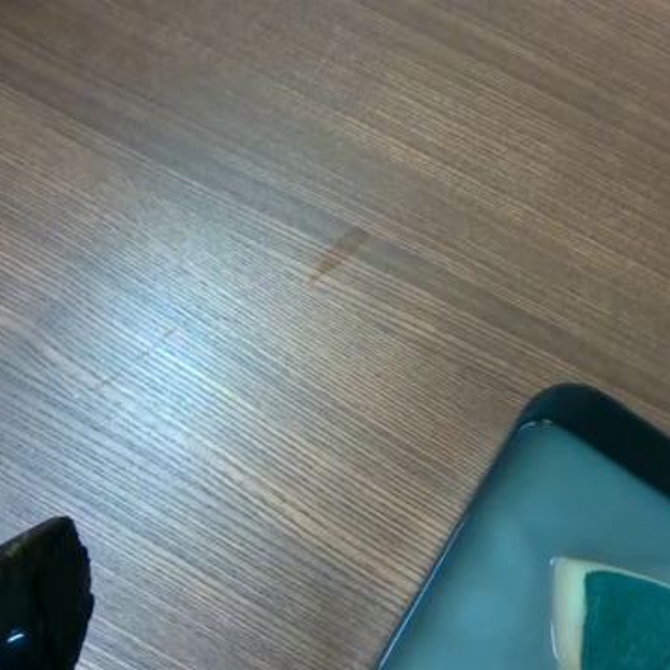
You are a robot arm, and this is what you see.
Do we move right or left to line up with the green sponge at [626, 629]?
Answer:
right
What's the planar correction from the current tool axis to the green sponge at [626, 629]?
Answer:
right: 3.5 in, down: 5.0 in
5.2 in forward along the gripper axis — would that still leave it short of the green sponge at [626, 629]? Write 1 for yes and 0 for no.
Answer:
0
